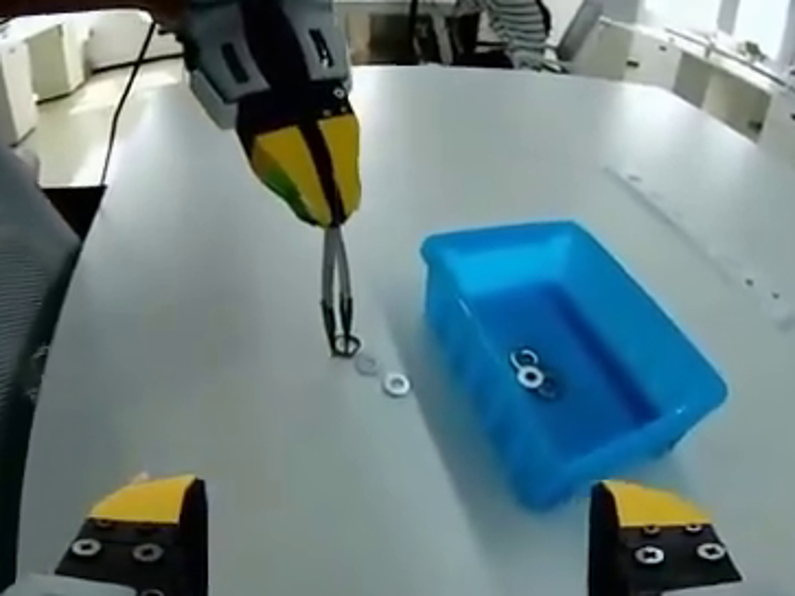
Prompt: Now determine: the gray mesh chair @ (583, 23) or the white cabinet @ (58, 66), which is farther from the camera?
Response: the white cabinet

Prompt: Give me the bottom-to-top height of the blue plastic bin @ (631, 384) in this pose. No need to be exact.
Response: roughly 2 inches

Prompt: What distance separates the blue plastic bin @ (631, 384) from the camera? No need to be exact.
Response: roughly 10 inches

